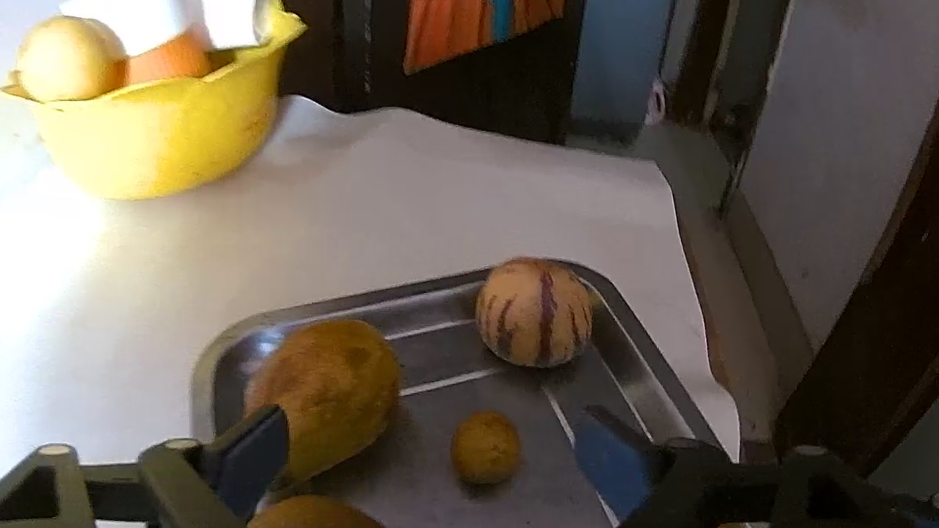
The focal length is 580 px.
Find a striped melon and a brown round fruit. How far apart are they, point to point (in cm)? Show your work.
Striped melon: at (532, 312), depth ~ 23.9 cm
Brown round fruit: at (485, 443), depth ~ 21.2 cm
Difference across the image ~ 5.3 cm
Depth difference = 23.9 - 21.2 = 2.7 cm
Straight-line distance = sqrt(difference across the image**2 + depth difference**2) = sqrt(5.3**2 + 2.7**2) = 5.9 cm
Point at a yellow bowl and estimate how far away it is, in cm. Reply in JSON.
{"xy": [153, 139], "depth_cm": 30.9}
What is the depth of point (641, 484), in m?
0.106
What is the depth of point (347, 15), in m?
0.656
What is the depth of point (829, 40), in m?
0.974
